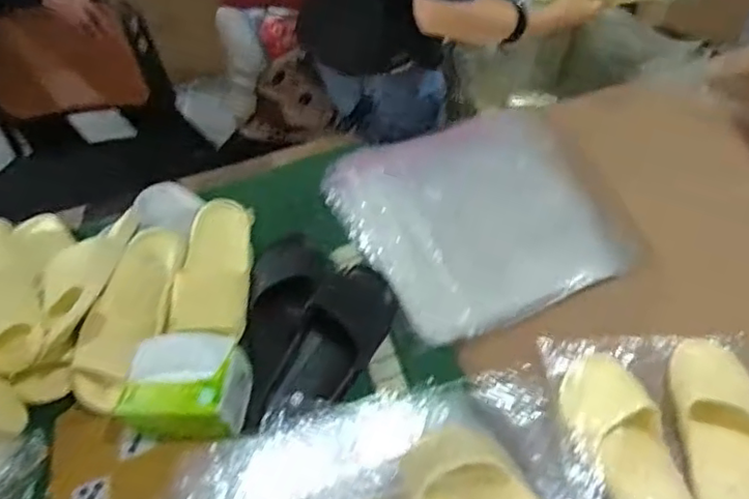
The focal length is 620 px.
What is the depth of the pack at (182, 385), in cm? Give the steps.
Edges: (123, 387), (252, 386)
Actual span across the view ≈ 16.6 cm
Apparent span = √((252 - 123)² + (387 - 386)²) = 129 px
Distance from the camera = focal length · actual span / apparent span = 620 · 16.6 / 129 = 79.8 cm
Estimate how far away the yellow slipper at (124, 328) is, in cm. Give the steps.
Edges: (176, 233), (78, 403)
Actual span across the view ≈ 27.2 cm
Apparent span = √((176 - 78)² + (403 - 233)²) = 196 px
Distance from the camera = focal length · actual span / apparent span = 620 · 27.2 / 196 = 86.0 cm
